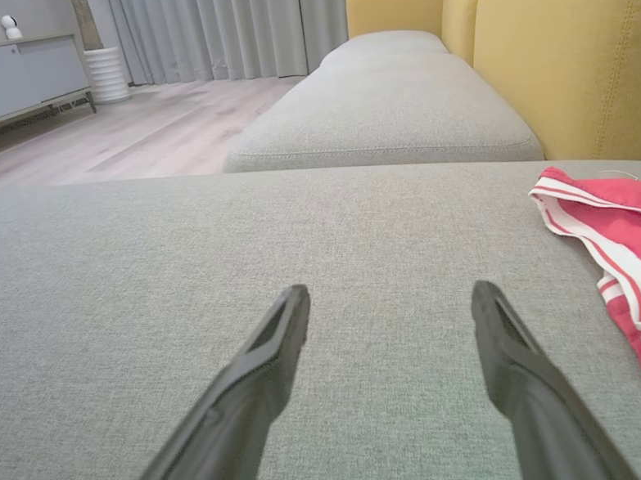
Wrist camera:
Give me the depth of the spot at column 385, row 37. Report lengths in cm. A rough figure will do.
223 cm
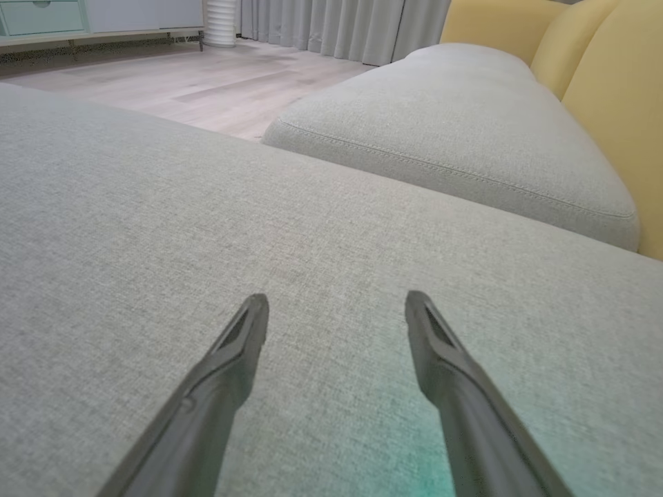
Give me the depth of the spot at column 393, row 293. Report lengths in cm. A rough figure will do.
15 cm
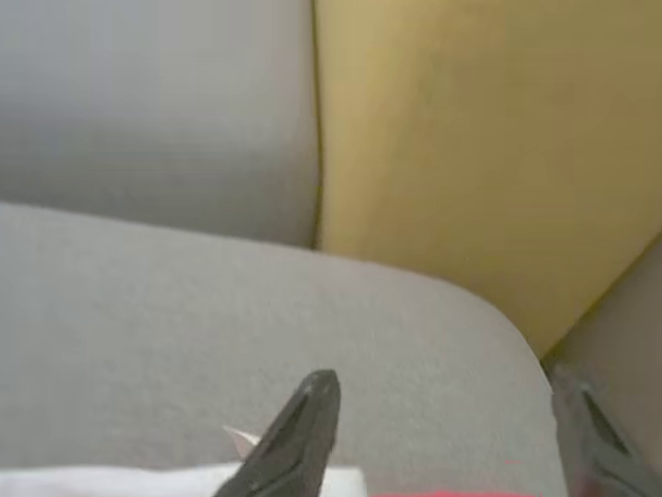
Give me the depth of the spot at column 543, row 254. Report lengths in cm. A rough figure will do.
49 cm
